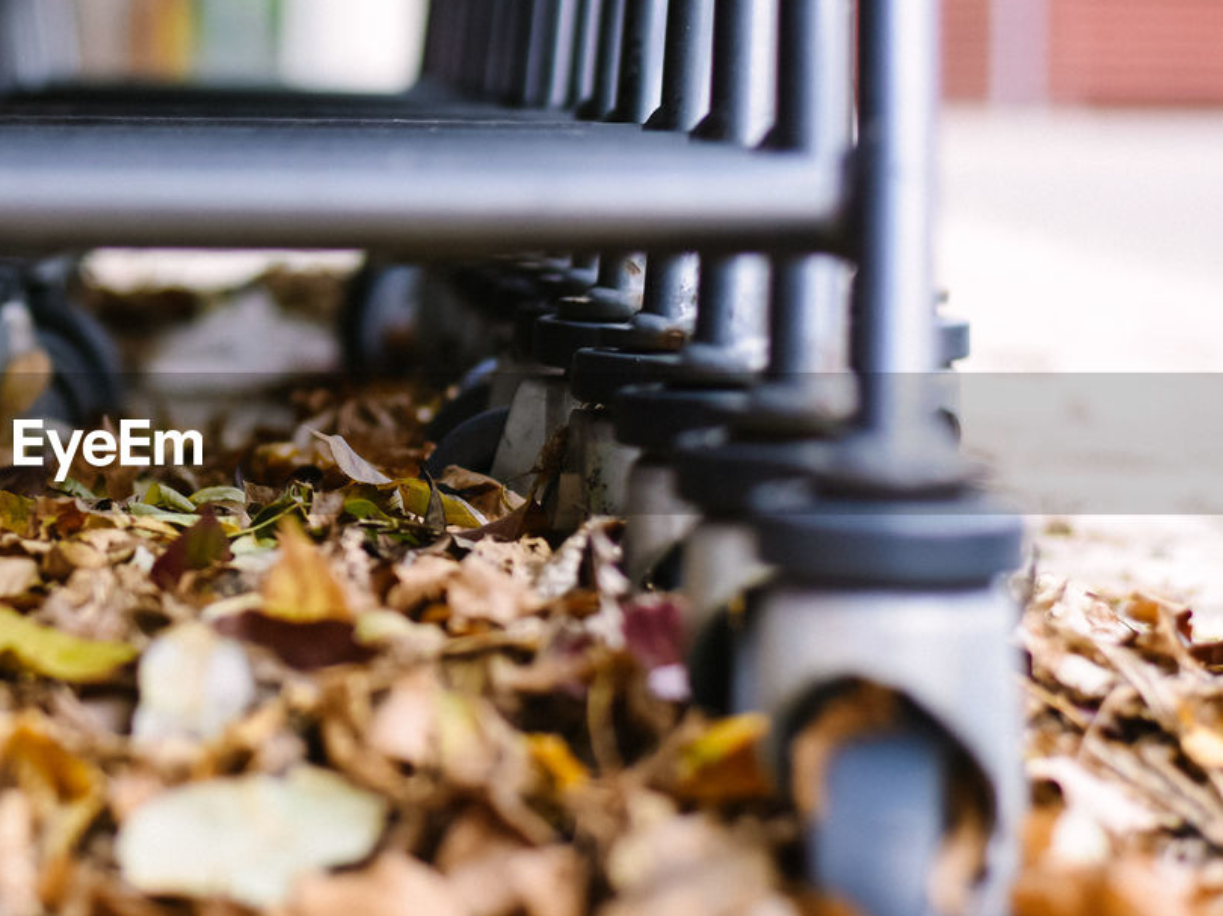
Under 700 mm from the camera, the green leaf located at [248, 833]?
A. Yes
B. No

B. No

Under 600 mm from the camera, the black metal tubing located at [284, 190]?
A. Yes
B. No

B. No

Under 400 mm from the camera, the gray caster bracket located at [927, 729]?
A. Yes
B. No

B. No

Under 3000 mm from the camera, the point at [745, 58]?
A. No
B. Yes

B. Yes

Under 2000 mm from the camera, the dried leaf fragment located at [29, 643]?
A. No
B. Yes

B. Yes

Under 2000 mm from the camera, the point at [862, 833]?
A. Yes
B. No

A. Yes

